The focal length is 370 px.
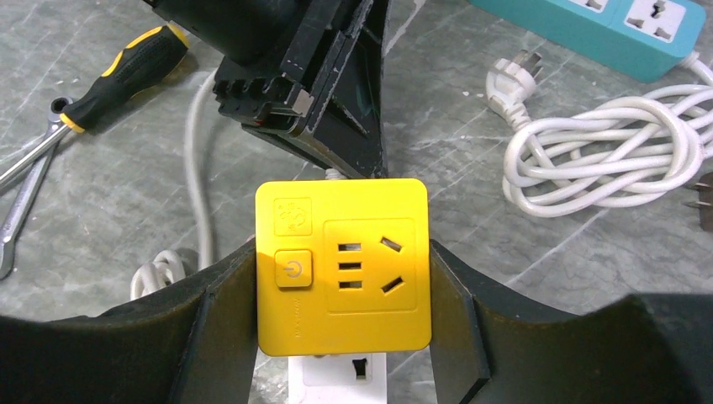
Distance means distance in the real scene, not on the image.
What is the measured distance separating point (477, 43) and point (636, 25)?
10.6cm

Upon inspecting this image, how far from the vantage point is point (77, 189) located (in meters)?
0.259

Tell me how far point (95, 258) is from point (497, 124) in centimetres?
29.7

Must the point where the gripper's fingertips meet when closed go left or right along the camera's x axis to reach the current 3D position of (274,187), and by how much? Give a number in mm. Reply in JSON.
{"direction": "left", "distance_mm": 24}

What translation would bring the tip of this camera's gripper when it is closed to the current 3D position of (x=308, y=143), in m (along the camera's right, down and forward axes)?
(-0.019, -0.045, 0.019)

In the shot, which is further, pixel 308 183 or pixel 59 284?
pixel 59 284

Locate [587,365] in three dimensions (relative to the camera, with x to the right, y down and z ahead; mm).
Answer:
(27, 20, 43)

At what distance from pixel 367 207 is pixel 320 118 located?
0.206ft

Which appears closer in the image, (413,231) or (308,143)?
(413,231)

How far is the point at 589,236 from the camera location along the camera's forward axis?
0.244 m

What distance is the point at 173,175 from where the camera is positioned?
26.1 centimetres

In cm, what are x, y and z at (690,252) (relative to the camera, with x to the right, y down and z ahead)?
(21.8, 3.5, 24.0)

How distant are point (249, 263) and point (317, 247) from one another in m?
0.023

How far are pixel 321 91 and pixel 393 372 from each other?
171 mm

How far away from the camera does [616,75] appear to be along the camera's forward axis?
27.4cm

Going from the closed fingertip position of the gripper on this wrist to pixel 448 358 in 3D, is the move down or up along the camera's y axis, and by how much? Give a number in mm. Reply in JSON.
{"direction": "down", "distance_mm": 26}

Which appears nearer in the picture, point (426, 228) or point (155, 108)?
point (426, 228)

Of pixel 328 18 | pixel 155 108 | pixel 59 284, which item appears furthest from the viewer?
pixel 155 108

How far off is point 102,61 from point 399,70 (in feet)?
0.769

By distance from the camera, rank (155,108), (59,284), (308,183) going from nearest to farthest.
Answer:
(308,183), (59,284), (155,108)

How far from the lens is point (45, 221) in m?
0.254

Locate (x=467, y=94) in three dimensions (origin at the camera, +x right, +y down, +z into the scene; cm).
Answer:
(7.8, -7.9, 27.2)

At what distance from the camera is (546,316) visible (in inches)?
2.71

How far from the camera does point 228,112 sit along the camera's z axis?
0.576ft

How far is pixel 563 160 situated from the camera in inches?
10.11

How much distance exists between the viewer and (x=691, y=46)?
9.63 inches

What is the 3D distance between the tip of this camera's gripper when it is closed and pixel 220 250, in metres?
0.133
